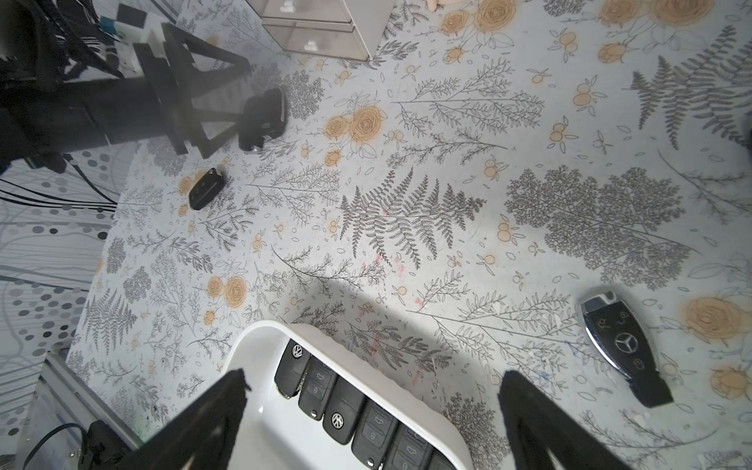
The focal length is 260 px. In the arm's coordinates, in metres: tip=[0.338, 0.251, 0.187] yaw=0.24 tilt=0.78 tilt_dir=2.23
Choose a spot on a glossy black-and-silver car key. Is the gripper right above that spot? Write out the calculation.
Glossy black-and-silver car key: pixel (348, 398)
Spot straight below the gripper: (440, 334)
Error right in the picture ~ -0.087 m
Error up in the picture ~ -0.058 m
Picture right, in the arm's axes = (cos(yaw), sin(yaw)) = (cos(0.24), sin(0.24)) = (0.971, 0.238)
Picture up, in the arm's axes = (-sin(yaw), cos(yaw)) = (-0.238, 0.971)
Move = error right * picture right + error up * picture up = -0.087 * (0.971, 0.238) + (-0.058) * (-0.238, 0.971) = (-0.071, -0.077) m
New position = tip + move = (0.338, 0.251) + (-0.071, -0.077) = (0.267, 0.174) m
Length of the move = sqrt((-0.071)**2 + (-0.077)**2) = 0.105 m
Lined up (within 0.02 m)? 0.105 >= 0.02, so no
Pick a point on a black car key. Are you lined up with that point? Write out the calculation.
Black car key: pixel (377, 426)
Spot straight below the gripper: (440, 334)
Error right in the picture ~ -0.058 m
Error up in the picture ~ -0.076 m
Picture right, in the arm's axes = (cos(yaw), sin(yaw)) = (cos(0.24), sin(0.24)) = (0.971, 0.238)
Picture up, in the arm's axes = (-sin(yaw), cos(yaw)) = (-0.238, 0.971)
Move = error right * picture right + error up * picture up = -0.058 * (0.971, 0.238) + (-0.076) * (-0.238, 0.971) = (-0.038, -0.088) m
New position = tip + move = (0.338, 0.251) + (-0.038, -0.088) = (0.300, 0.163) m
Length of the move = sqrt((-0.038)**2 + (-0.088)**2) = 0.096 m
Lined up (within 0.02 m)? 0.096 >= 0.02, so no
